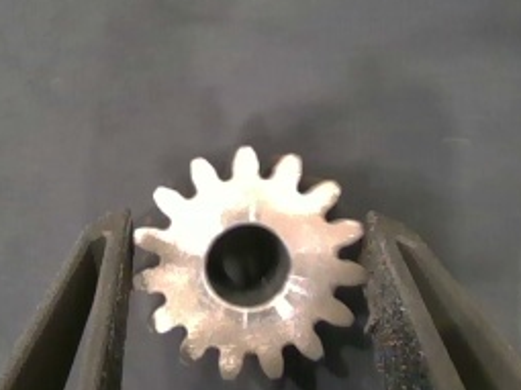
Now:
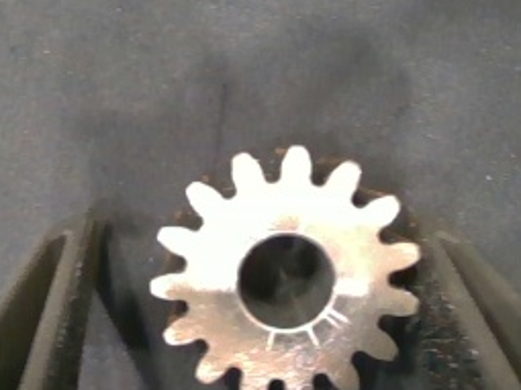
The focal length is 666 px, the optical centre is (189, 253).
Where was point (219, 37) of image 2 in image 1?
[202, 50]
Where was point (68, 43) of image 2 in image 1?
[75, 72]
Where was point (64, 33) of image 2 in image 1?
[71, 64]
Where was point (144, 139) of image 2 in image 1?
[147, 146]
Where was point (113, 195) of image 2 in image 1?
[126, 196]
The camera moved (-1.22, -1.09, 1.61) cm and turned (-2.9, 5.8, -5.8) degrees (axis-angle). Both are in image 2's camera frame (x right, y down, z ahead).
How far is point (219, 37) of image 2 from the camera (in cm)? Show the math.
In image 1: (202, 50)
Lens distortion: small
With the camera's turn undone = (202, 50) rotated by (2.9, -5.8, 5.8) degrees = (157, 11)
Parallax in x = 157 - 219 = -62 px
Pixels from centre = 157 - 189 = -32 px
Depth = (focal length * move right - pixels from centre * move ahead) / parallax = (666 * (-1.22) - (-32) * 1.61) / (-62) = (-812.52 - (-51.52)) / (-62) = -761 / (-62) = 12.3 cm
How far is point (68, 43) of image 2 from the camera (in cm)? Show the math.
In image 1: (75, 72)
Lens distortion: small
With the camera's turn undone = (75, 72) rotated by (2.9, -5.8, 5.8) degrees = (23, 16)
Parallax in x = 23 - 68 = -45 px
Pixels from centre = 23 - 189 = -166 px
Depth = (focal length * move right - pixels from centre * move ahead) / parallax = (666 * (-1.22) - (-166) * 1.61) / (-45) = (-812.52 - (-267.26)) / (-45) = -545.26 / (-45) = 12.1 cm
